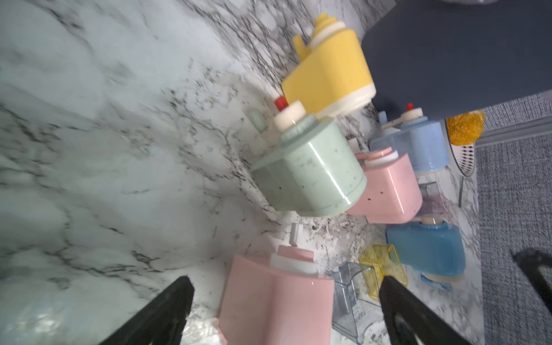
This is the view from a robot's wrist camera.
Query: Would a 20 cm advance of the TCP along its approach vector fall short of the yellow sharpener at pixel <330, 82>?
Result: No.
Query: Could you work out the full three-part move from my fingertips to the pale green sharpener at pixel <309, 177> (centimetres)? Digits only. Positive means right and up and forward.
Result: [1.8, 3.0, 5.0]
Query: wrist cam says up or down from the gripper's centerline for the yellow sharpener at pixel <330, 82>?
Result: up
